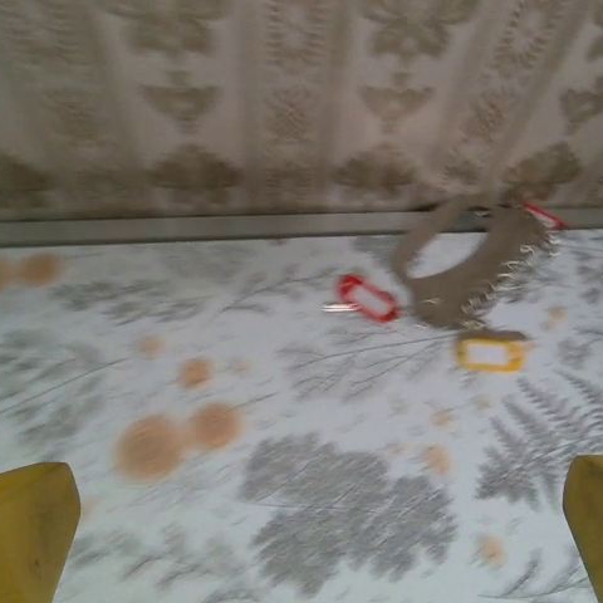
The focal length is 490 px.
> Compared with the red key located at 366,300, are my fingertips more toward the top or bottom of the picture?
Bottom.
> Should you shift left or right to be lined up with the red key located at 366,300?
Right.
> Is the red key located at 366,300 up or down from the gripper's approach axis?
Down.
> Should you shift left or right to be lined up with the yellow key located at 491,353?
Right.
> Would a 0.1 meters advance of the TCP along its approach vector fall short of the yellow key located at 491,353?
Yes.
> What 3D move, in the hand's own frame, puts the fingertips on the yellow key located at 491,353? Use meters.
0.126 meters to the right, 0.113 meters down, 0.229 meters forward.
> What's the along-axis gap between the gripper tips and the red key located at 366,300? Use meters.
Approx. 0.257 meters.
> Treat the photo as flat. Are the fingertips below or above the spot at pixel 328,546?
Above.
